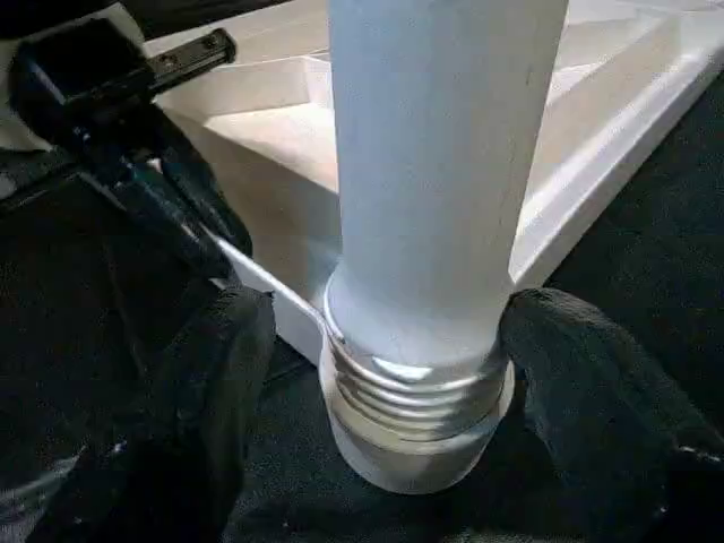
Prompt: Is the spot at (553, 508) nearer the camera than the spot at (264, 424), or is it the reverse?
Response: The spot at (553, 508).

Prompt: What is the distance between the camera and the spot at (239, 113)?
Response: Roughly 34.1 cm.

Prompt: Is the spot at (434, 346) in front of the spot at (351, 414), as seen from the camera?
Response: Yes.

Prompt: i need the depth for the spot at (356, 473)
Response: Roughly 14.3 cm.

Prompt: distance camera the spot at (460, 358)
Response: Roughly 10.2 cm.

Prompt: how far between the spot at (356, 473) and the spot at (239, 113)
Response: Roughly 28.8 cm.

